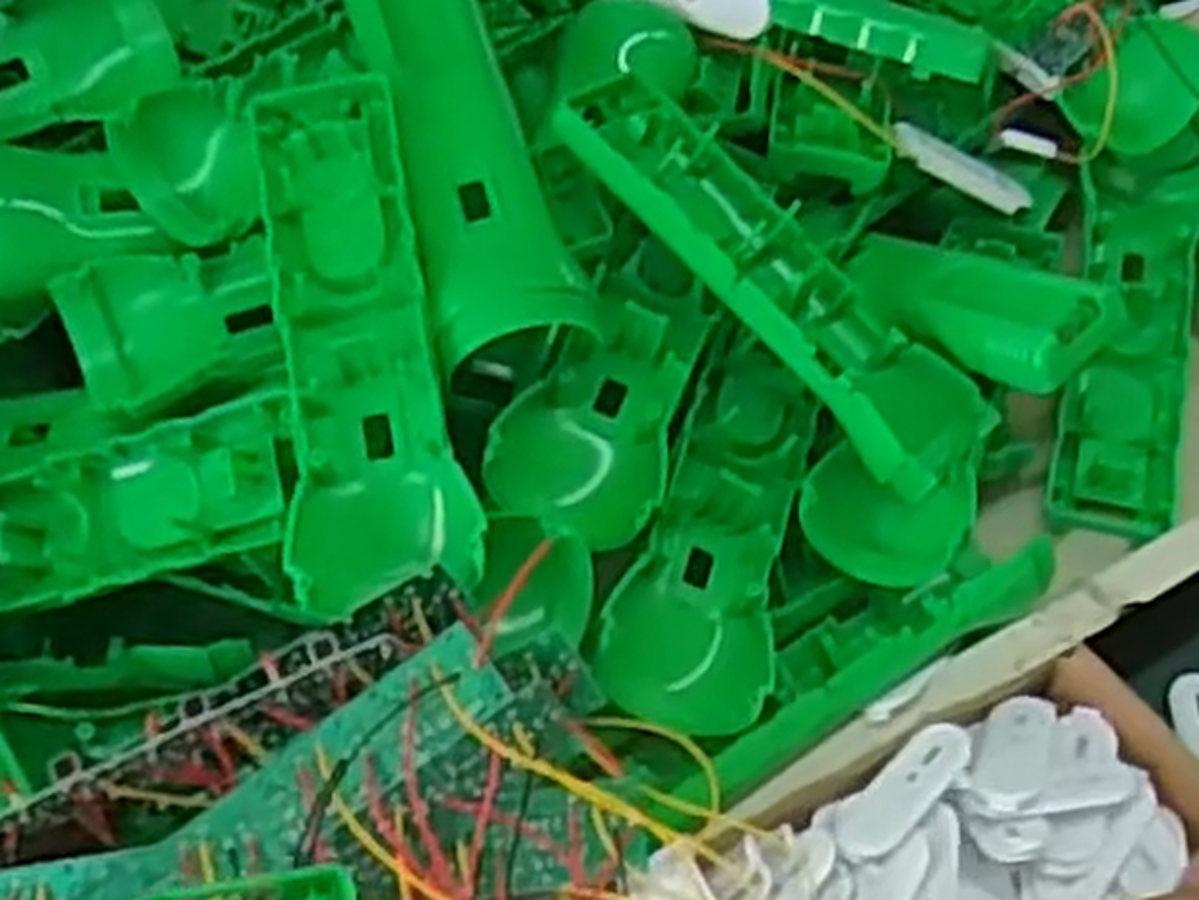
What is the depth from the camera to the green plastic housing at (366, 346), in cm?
44.6
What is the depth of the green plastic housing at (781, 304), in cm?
48.6
